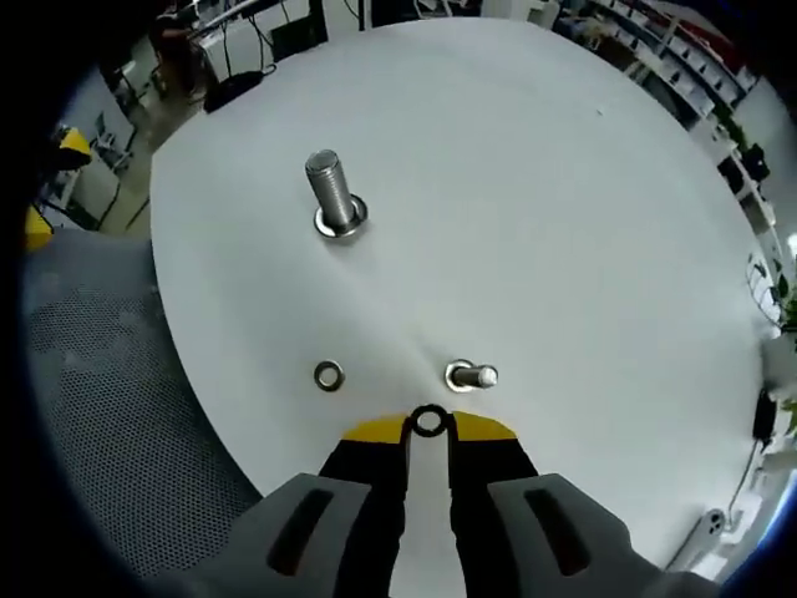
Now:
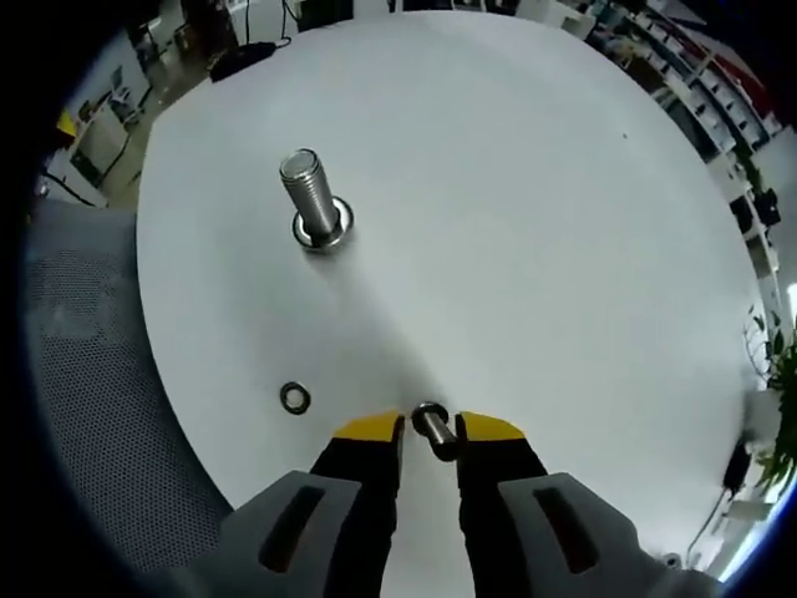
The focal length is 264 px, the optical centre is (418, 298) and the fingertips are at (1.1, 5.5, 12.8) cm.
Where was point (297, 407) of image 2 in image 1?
[331, 384]
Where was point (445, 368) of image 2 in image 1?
[463, 341]
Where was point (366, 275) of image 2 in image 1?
[384, 261]
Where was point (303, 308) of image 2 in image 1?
[328, 293]
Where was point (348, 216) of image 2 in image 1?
[362, 210]
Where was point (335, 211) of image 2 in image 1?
[351, 204]
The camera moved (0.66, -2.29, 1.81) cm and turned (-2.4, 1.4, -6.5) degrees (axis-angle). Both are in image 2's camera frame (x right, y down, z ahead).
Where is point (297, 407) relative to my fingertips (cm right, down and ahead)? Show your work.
Match in image 1: (331, 384)
Lens distortion: too large to triangulate
Depth ≈ 13.0 cm
Right of the camera ≈ -7.0 cm
Down from the camera ≈ 6.3 cm
Offset = (right, down, depth) - fingertips = (-7.0, 6.3, 13.0) - (1.1, 5.5, 12.8) = (-8.1, 0.8, 0.2) cm
Would the fingertips close on that exact spot? no
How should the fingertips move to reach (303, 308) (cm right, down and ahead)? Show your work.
Match in image 1: (328, 293)
Lens distortion: small
Without the rotation = (328, 293) rotated by (2.4, -1.4, 6.5) degrees = (322, 271)
Shift in y = 271 - 308 = -37 px
Pixels from centre = 271 - 298 = -27 px
Depth = (focal length × move down - pixels from centre × move ahead) / shift = (264 × (-2.29) - (-27) × 1.81) / (-37) = (-604.56 - (-48.87)) / (-37) = -555.69 / (-37) = 15.0 cm
Right of the camera ≈ -7.1 cm
Down from the camera ≈ 0.6 cm
Offset = (right, down, depth) - fingertips = (-7.1, 0.6, 15.0) - (1.1, 5.5, 12.8) = (-8.2, -4.9, 2.2) cm
Would the fingertips close on that exact spot? no
